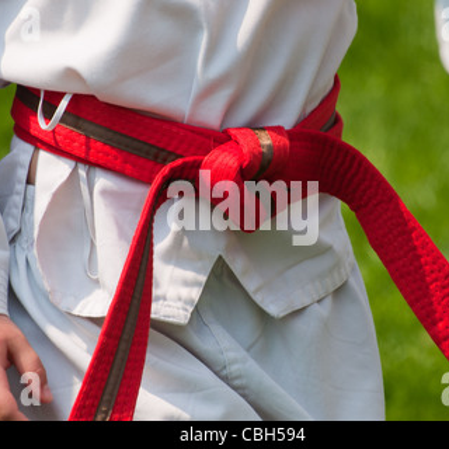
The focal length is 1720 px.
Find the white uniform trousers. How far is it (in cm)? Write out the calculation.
Position in the image: (215, 352)
Opposite edges: (13, 319), (380, 372)
Size in pixels = √((380 − 13)² + (372 − 319)²) = 371 px
Real size ≈ 30.0 cm
Distance from the camera = focal length × real size ÷ size in pixels = 1720 × 30.0 ÷ 371 = 139.1 cm
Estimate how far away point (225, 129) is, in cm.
137.6
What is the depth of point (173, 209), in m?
1.366
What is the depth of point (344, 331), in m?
1.449
